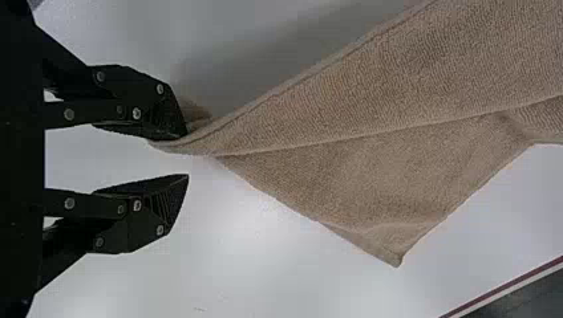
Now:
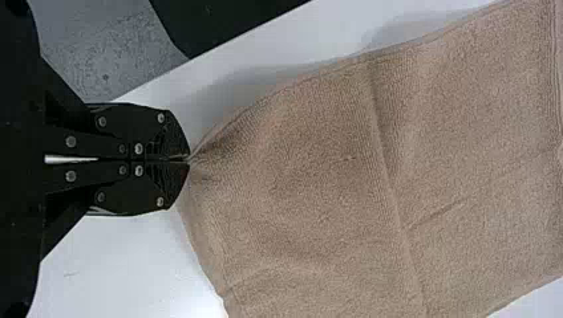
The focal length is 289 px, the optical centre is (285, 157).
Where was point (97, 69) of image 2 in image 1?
out of view
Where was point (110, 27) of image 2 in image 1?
out of view
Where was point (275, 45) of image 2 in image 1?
out of view
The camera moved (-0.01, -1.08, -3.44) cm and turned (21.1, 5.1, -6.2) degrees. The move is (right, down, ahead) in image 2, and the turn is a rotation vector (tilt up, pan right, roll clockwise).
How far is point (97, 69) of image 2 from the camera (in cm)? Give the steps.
In image 1: out of view, so can't triangulate
Estimated depth ≈ 81.7 cm
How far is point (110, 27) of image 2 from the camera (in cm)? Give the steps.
In image 1: out of view, so can't triangulate
Estimated depth ≈ 80.5 cm
